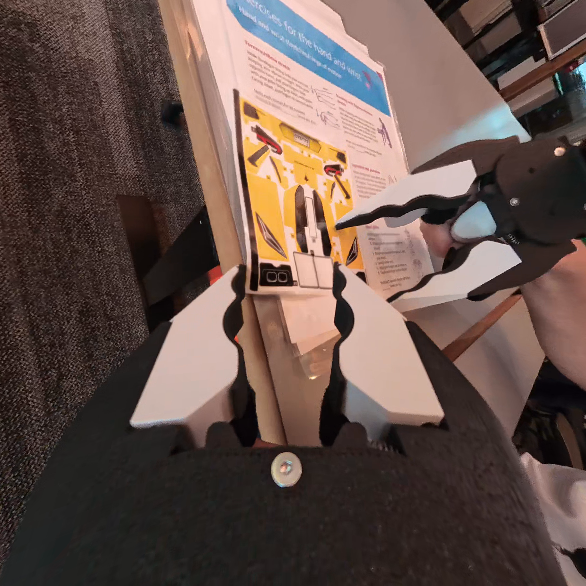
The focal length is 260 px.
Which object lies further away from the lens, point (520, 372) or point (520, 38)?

point (520, 38)

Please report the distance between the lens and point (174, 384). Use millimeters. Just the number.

70

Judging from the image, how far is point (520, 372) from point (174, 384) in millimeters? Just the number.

604

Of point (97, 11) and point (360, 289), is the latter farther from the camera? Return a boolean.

false

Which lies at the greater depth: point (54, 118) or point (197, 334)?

point (54, 118)

